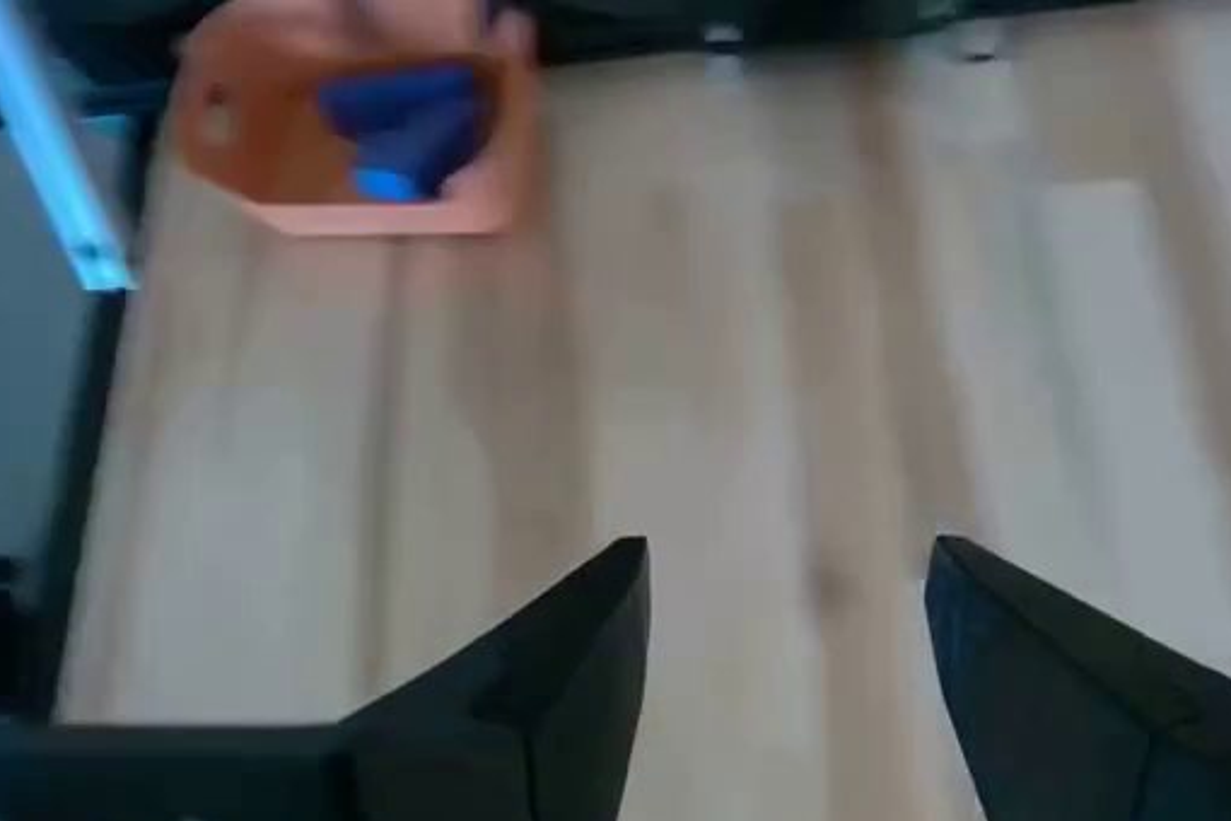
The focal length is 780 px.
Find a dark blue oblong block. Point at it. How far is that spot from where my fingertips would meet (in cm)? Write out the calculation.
Where the fingertips would meet: pixel (782, 571), depth ≈ 10.9 cm
Dark blue oblong block: pixel (375, 100), depth ≈ 41.6 cm
Ahead = object depth - fingertip depth = 41.6 - 10.9 = 30.7 cm
Right of the fingertips ≈ -18.9 cm
Down from the fingertips ≈ -20.1 cm
Total distance = √(ahead² + right² + down²) = √(30.7² + (-18.9)² + (-20.1)²) = 41.3 cm
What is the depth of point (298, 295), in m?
0.425
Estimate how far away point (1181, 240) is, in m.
0.382
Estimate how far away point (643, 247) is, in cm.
41.2
